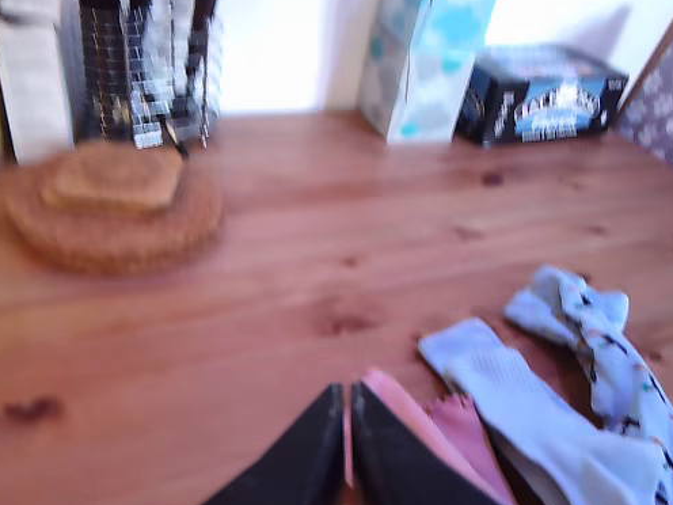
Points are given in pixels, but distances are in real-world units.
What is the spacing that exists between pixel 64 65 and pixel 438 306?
1.383 feet

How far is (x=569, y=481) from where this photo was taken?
1.152 ft

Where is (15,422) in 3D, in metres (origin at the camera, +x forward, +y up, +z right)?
(0.384, -0.108, -0.203)

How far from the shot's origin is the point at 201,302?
1.647 feet

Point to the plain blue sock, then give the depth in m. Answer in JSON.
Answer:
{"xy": [516, 405], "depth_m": 0.429}

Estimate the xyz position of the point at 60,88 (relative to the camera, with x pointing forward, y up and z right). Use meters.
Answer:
(0.596, 0.158, -0.267)

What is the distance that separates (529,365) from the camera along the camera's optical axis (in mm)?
501

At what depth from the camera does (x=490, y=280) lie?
0.590 meters

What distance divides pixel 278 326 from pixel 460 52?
1.454 ft

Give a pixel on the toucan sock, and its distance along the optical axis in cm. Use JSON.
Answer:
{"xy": [623, 365], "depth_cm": 45.5}

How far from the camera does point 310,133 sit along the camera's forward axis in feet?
2.592

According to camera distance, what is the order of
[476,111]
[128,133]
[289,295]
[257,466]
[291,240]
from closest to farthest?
[257,466]
[289,295]
[291,240]
[128,133]
[476,111]

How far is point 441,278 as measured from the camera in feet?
1.903

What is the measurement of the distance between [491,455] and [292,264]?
24.9 centimetres

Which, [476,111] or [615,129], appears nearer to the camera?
[476,111]

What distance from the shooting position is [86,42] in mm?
602

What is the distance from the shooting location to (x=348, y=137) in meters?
0.796

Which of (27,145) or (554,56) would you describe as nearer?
(27,145)

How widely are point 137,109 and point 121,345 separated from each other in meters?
0.308

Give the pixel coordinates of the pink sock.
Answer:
(434, 439)
